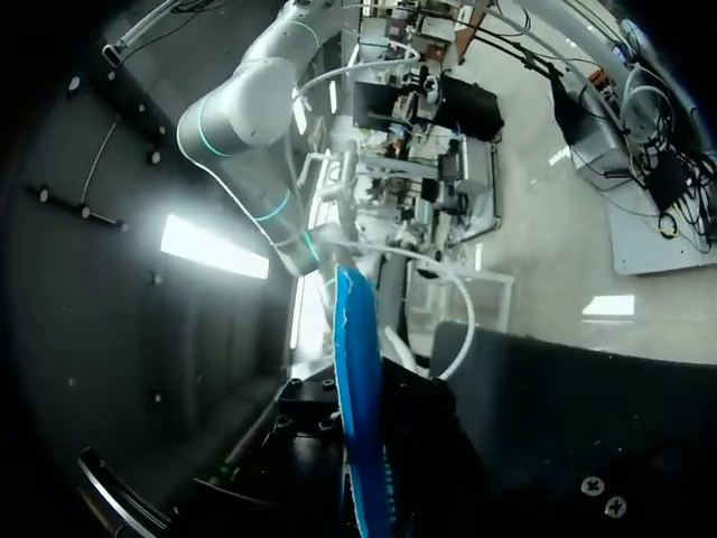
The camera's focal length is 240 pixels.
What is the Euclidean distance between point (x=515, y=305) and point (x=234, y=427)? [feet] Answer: About 14.0 feet apart.
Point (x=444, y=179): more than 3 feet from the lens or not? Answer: yes
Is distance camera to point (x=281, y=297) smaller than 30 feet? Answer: yes
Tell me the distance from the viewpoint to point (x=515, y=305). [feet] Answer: Somewhere near 4.0 feet.
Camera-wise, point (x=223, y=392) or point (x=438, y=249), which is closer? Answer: Point (x=438, y=249) is closer to the camera.
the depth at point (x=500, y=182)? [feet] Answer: 4.8 feet, roughly.
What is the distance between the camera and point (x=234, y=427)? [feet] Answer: Roughly 9.6 feet.
